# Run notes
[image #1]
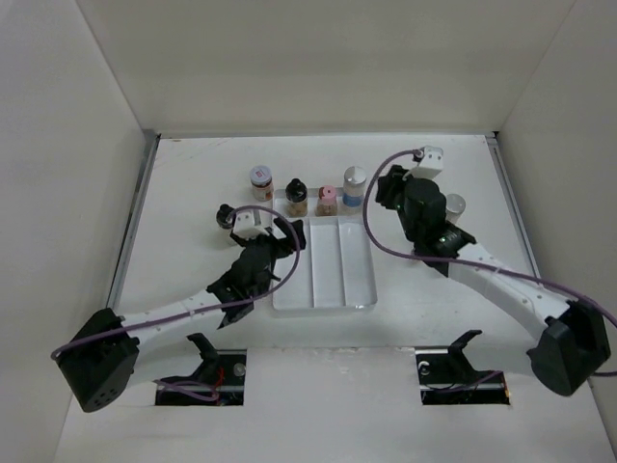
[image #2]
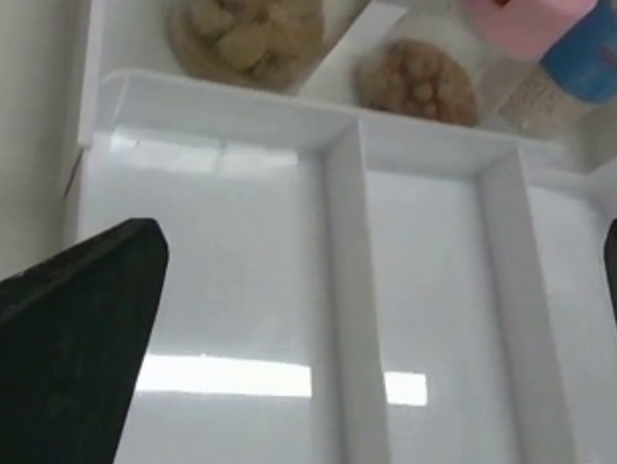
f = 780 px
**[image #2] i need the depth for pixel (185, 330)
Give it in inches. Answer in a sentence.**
In camera coordinates, pixel (185, 330) has a depth of 11.2 in.

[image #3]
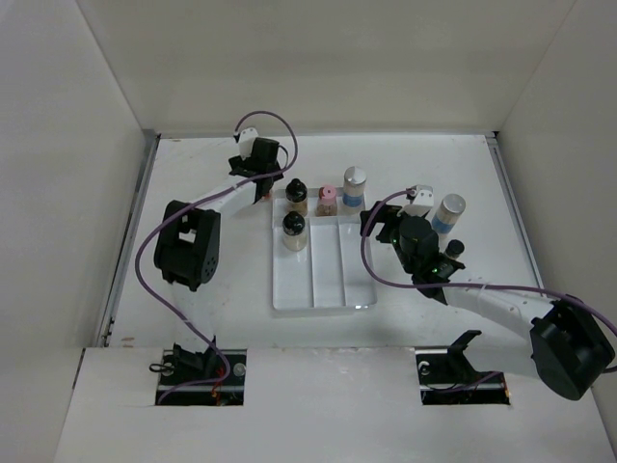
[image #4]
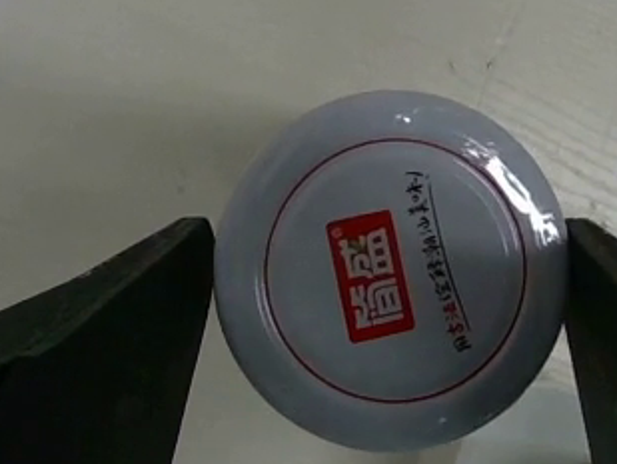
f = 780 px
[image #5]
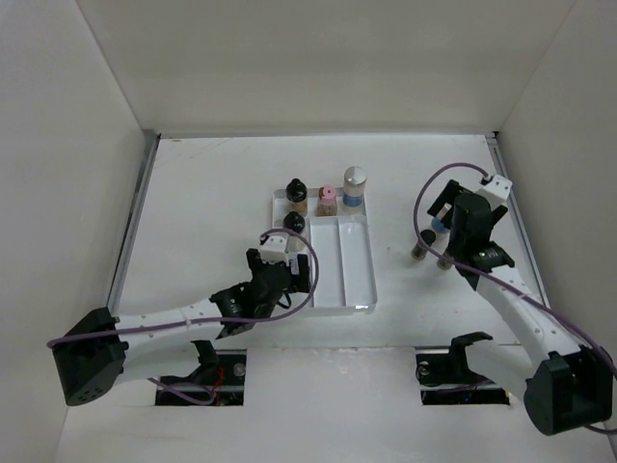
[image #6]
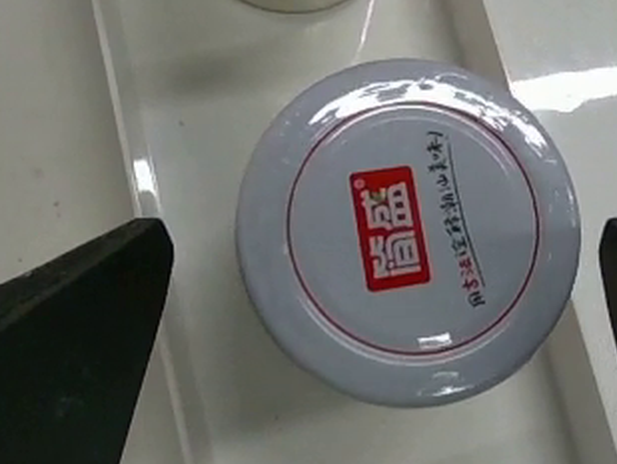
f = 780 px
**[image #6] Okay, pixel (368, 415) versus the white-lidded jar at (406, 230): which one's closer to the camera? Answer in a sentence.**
Of pixel (368, 415) and the white-lidded jar at (406, 230), the shallower in depth is the white-lidded jar at (406, 230).

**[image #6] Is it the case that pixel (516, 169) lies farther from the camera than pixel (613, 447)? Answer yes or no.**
No.

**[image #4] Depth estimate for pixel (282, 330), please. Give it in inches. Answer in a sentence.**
The depth at pixel (282, 330) is 5.3 in.

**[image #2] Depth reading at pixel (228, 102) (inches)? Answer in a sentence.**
The depth of pixel (228, 102) is 11.4 in.

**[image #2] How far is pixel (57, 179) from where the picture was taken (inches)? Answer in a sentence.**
Measured from the camera, pixel (57, 179) is 11.3 in away.

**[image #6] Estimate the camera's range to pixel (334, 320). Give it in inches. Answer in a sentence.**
The depth at pixel (334, 320) is 5.2 in.

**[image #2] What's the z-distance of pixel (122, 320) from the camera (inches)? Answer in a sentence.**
Relative to the camera, pixel (122, 320) sits at a depth of 5.4 in.

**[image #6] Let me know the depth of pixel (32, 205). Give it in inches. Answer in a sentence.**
From the lens, pixel (32, 205) is about 9.1 in away.

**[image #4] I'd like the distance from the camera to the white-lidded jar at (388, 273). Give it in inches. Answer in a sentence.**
The white-lidded jar at (388, 273) is at a depth of 5.2 in.

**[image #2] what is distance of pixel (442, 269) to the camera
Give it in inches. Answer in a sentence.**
The distance from the camera to pixel (442, 269) is 13.3 in.

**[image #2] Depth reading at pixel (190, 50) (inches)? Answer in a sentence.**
Pixel (190, 50) has a depth from the camera of 12.3 in.

